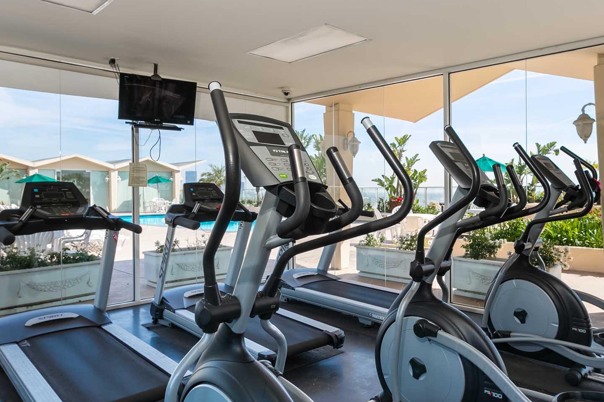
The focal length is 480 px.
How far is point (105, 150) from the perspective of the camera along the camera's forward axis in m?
5.06

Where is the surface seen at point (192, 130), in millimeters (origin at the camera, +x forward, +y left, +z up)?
(5715, 1245, 829)

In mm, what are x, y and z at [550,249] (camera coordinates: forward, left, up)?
(4454, -2403, -470)

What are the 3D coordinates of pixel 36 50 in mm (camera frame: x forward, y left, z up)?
(4500, 2345, 1351)

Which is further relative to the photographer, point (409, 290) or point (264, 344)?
point (264, 344)

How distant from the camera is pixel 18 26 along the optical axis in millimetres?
3832

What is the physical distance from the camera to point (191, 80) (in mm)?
5670

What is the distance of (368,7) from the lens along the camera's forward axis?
10.7ft

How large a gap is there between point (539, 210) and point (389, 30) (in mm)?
1786

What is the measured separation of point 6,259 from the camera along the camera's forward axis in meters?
4.57

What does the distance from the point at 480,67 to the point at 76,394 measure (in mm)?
4274

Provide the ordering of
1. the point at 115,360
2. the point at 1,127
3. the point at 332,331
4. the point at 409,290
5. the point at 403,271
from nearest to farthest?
the point at 409,290, the point at 115,360, the point at 332,331, the point at 1,127, the point at 403,271

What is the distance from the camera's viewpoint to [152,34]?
3999 millimetres

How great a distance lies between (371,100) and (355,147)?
0.61 meters

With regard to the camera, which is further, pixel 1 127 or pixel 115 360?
pixel 1 127

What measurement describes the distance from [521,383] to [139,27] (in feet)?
12.3

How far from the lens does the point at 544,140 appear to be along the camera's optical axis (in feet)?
13.7

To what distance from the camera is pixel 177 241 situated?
582 cm

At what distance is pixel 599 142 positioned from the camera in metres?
3.85

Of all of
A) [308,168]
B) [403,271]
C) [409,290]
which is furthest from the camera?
[403,271]

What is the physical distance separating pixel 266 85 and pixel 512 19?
320 centimetres

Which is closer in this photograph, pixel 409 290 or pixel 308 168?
pixel 308 168

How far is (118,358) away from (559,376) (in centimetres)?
285
